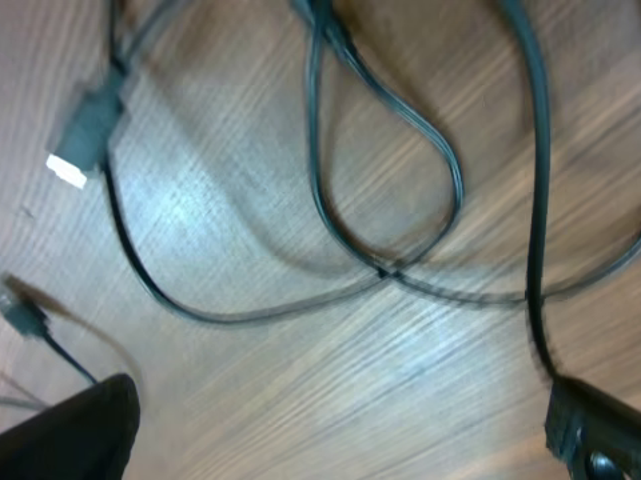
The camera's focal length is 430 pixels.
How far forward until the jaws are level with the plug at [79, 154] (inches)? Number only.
3.4
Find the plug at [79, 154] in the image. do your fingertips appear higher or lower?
lower
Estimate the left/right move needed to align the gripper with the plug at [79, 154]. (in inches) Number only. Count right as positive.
-4.0
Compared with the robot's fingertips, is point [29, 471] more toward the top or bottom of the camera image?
bottom
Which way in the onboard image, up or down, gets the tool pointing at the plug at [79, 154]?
up
